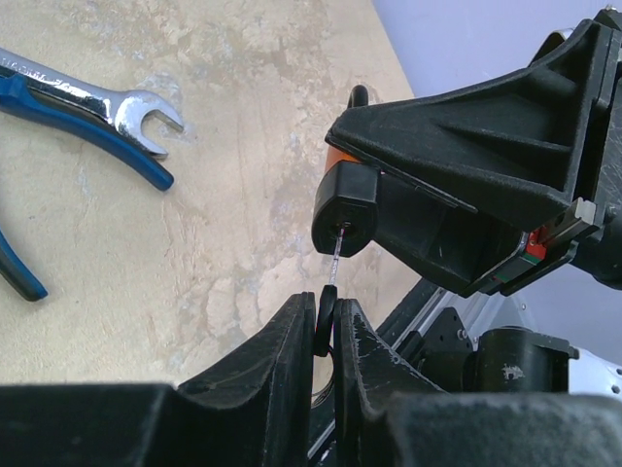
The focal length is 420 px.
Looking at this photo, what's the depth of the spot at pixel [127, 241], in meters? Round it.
0.29 meters.

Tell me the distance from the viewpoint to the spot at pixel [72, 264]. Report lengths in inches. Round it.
I'd estimate 10 inches.

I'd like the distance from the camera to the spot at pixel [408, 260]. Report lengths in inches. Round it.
I'd estimate 8 inches.

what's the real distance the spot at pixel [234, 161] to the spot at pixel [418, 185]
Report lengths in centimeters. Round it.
roughly 24 centimeters

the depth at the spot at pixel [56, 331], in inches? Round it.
About 10 inches from the camera.

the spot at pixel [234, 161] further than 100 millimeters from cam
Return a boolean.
True

